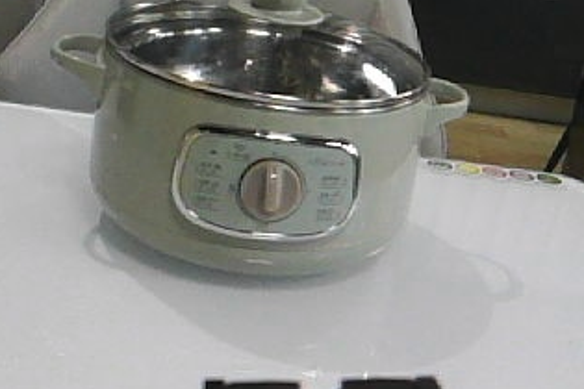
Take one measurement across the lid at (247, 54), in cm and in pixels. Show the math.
Actual size ≈ 22.8 cm
Endpoints: (108, 40), (427, 74)
Apparent size = √((427 - 108)² + (74 - 40)²) = 321 px
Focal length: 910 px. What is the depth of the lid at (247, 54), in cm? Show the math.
Distance = focal length · actual size / apparent size = 910 · 22.8 / 321 = 64.6 cm
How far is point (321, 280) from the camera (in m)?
0.66
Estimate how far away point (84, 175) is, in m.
0.76
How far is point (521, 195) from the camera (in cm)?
86.9
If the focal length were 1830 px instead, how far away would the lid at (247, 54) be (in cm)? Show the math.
Distance = focal length · actual size / apparent size = 1830 · 22.8 / 321 = 130.0 cm
